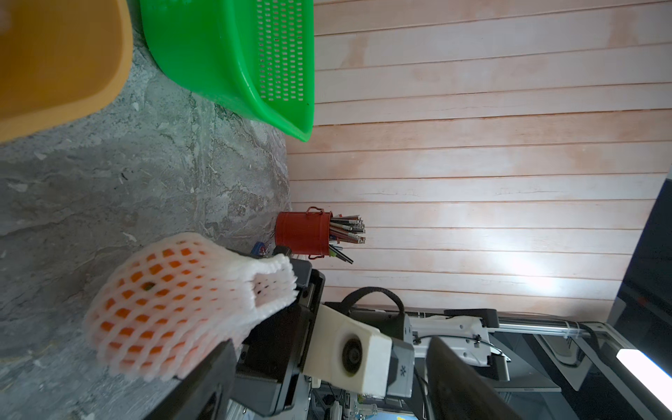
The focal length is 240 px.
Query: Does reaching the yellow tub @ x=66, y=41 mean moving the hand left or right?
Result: left
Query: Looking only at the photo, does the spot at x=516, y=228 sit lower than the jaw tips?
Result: Nope
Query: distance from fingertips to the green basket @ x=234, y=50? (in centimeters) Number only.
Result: 17.7
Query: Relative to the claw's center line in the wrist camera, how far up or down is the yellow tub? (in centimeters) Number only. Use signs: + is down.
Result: -10.6
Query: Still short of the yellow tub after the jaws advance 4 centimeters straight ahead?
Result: Yep
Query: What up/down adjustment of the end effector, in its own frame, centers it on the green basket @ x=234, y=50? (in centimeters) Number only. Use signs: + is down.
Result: -10.9
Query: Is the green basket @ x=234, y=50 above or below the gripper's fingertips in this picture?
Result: Above
